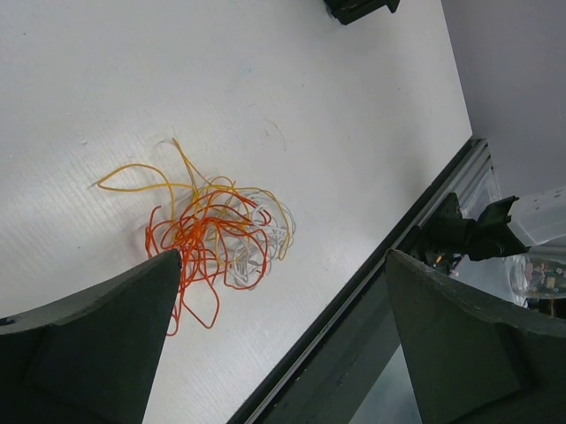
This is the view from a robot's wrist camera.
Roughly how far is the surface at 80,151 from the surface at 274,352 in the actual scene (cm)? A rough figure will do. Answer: roughly 29 centimetres
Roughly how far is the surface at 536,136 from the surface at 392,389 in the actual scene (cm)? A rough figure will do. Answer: roughly 58 centimetres
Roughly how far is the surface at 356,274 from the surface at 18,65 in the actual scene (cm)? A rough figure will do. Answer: roughly 43 centimetres
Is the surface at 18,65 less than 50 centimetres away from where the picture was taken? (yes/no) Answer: yes
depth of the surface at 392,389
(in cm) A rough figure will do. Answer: roughly 56 centimetres
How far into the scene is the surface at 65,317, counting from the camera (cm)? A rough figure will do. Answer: roughly 8 centimetres
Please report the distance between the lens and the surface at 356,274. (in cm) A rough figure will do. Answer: roughly 50 centimetres
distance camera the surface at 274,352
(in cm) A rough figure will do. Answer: roughly 40 centimetres
